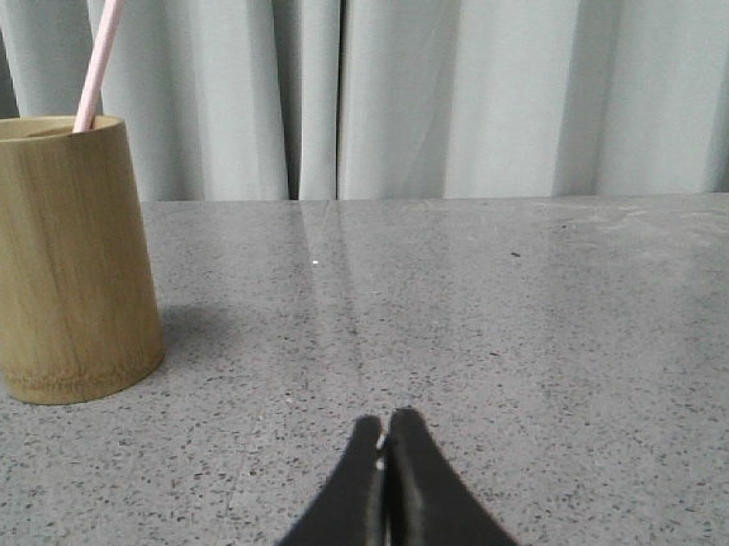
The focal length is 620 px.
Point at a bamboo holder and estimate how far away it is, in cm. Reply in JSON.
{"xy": [71, 313], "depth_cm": 29.0}
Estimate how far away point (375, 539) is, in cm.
7.4
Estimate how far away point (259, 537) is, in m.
0.226
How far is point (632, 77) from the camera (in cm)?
66.6
